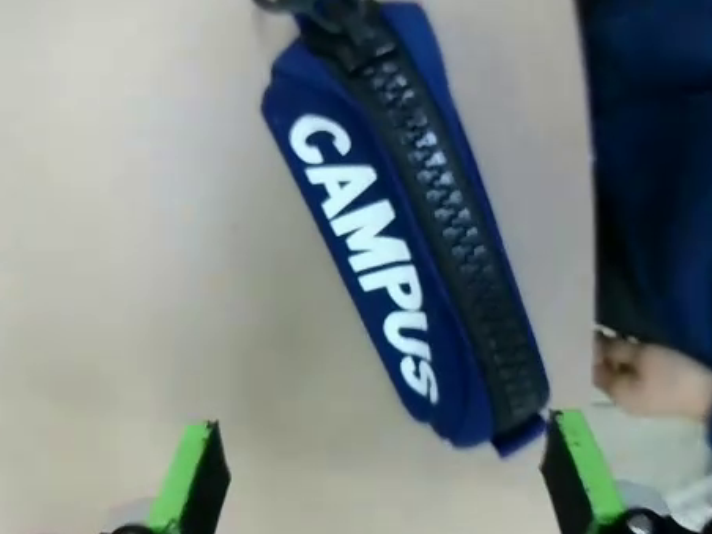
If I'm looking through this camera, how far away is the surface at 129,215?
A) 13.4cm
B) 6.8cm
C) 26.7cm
C
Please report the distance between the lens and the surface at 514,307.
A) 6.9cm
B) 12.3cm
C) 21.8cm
C
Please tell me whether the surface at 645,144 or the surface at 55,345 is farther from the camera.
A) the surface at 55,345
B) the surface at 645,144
B
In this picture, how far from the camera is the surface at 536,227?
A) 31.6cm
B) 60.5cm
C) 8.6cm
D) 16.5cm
A
